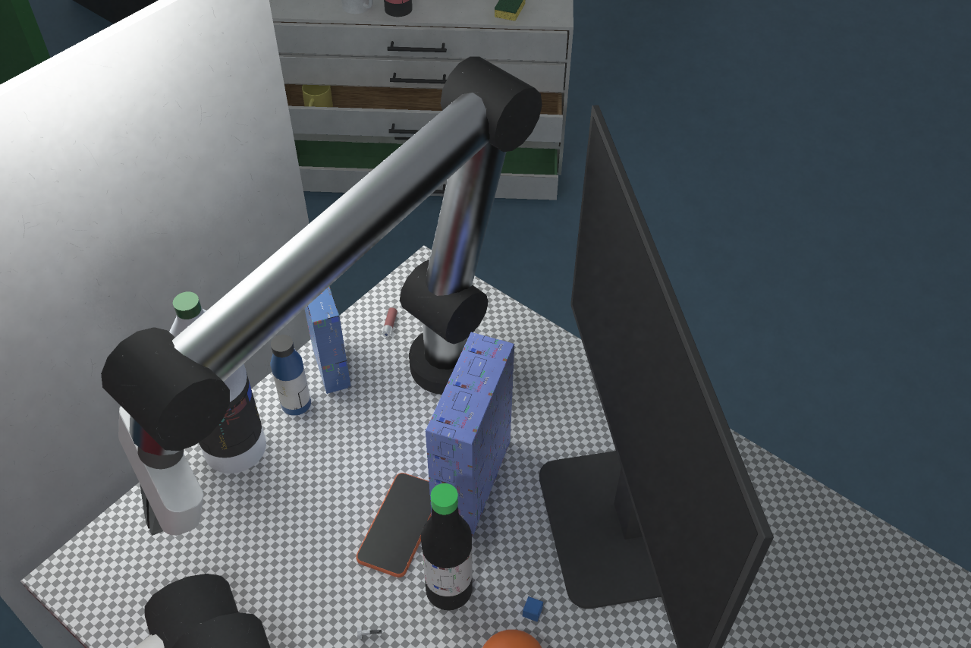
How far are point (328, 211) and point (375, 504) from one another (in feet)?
1.512

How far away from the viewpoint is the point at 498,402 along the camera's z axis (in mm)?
1247

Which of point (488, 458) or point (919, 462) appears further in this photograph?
point (919, 462)

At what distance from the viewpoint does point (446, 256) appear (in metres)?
1.310

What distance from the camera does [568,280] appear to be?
277.7cm

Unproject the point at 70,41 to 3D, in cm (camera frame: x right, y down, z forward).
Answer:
(-147.1, -100.1, 351.2)

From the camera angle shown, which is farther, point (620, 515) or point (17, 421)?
point (17, 421)

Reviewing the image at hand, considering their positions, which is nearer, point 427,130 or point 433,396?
point 427,130

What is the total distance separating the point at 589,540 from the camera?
51.37 inches

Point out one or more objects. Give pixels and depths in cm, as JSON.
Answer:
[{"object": "bottle", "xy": [289, 376], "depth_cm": 137.5}, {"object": "bolt", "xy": [367, 632], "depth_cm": 122.2}]

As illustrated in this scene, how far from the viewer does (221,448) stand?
133.2 cm

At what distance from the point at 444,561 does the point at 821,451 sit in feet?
5.015

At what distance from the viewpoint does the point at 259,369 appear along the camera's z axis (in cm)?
202.5

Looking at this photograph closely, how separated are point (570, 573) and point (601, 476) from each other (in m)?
0.153

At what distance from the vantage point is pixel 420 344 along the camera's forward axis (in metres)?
1.486

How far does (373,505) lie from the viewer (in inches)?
53.08

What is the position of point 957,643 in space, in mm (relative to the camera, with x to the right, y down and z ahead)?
(584, 396, 1227)

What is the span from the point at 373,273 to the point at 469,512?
1593 millimetres
